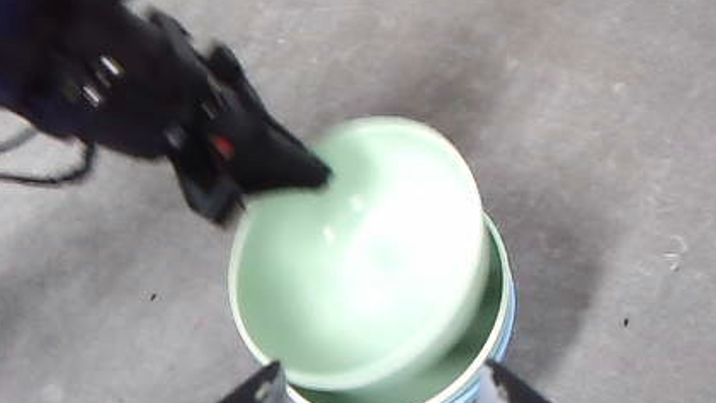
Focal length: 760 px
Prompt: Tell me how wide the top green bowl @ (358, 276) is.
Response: ~127 millimeters

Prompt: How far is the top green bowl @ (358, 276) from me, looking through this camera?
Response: ~384 millimeters

